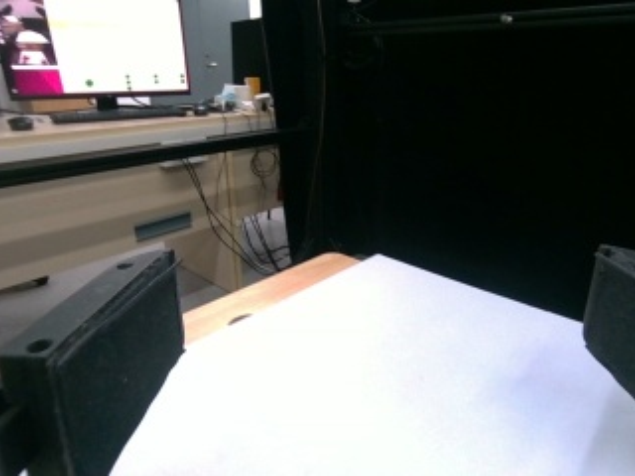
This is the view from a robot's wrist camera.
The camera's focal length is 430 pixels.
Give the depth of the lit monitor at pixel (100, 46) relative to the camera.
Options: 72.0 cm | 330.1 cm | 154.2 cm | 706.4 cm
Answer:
154.2 cm
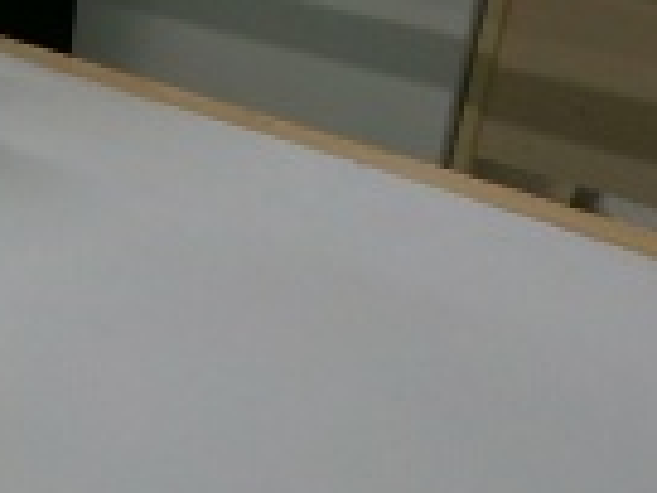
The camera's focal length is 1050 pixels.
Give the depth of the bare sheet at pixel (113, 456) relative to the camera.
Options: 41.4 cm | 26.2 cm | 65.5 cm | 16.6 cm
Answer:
26.2 cm
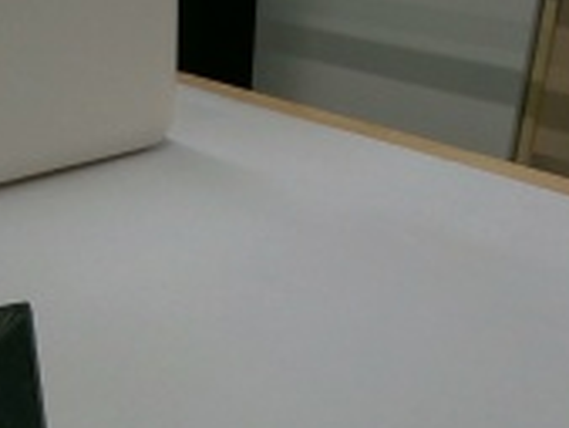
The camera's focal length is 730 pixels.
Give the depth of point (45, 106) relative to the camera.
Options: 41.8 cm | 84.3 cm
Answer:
41.8 cm
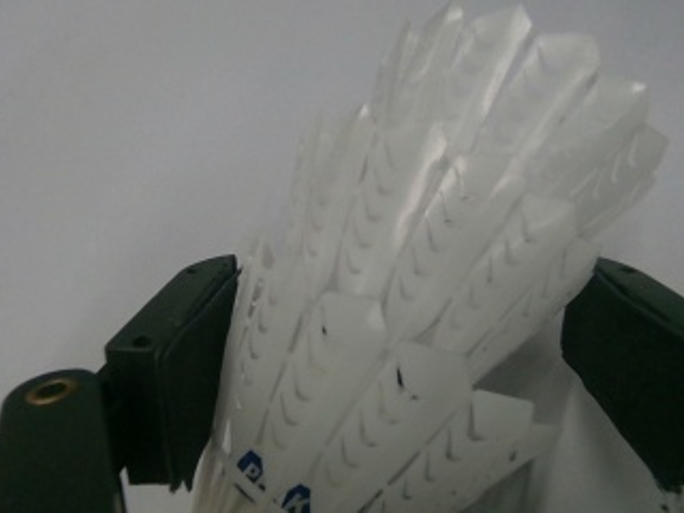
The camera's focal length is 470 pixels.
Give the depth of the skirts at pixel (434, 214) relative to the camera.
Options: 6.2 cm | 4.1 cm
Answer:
6.2 cm
